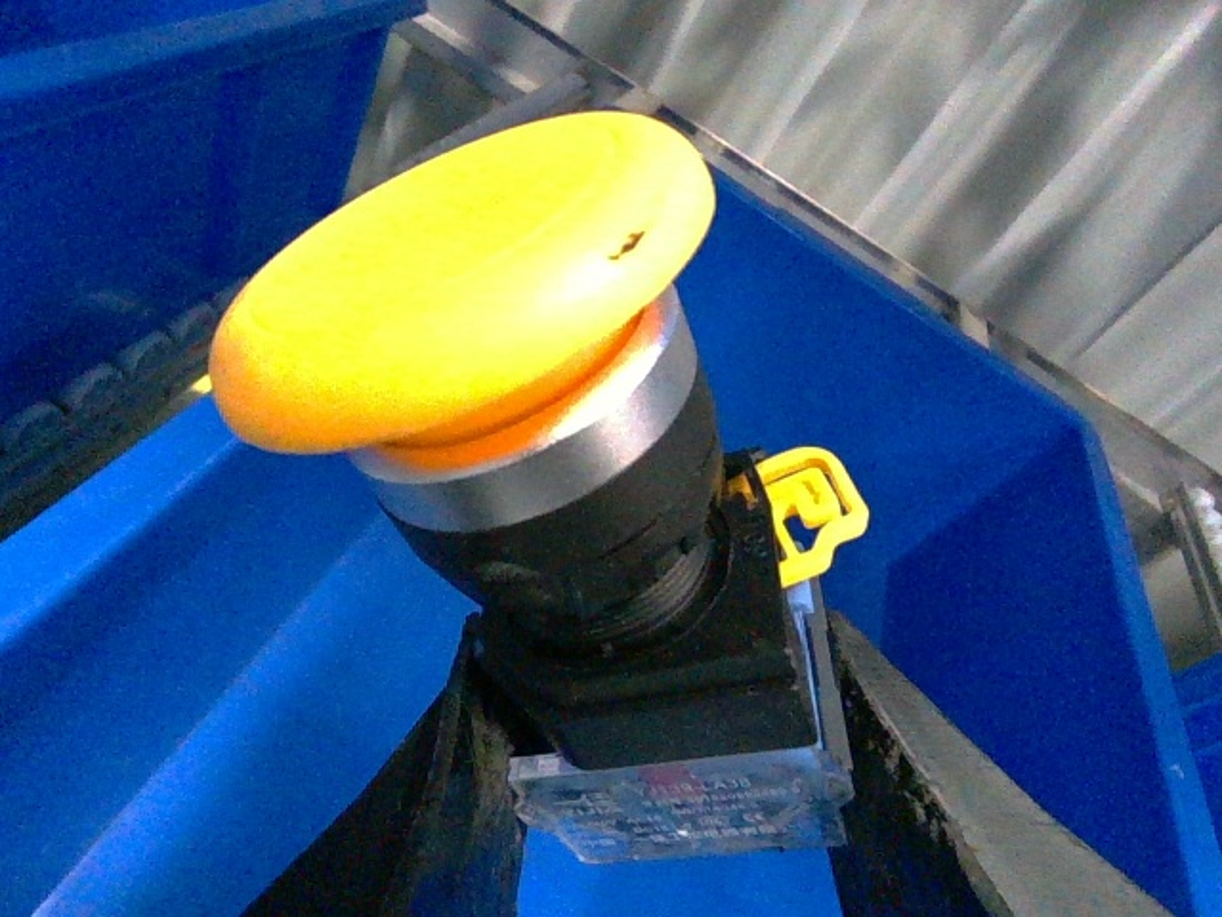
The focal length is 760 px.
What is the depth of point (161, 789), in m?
0.274
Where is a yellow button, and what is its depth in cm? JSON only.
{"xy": [468, 291], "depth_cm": 5.7}
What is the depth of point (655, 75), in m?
0.968
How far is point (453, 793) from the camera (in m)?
0.068
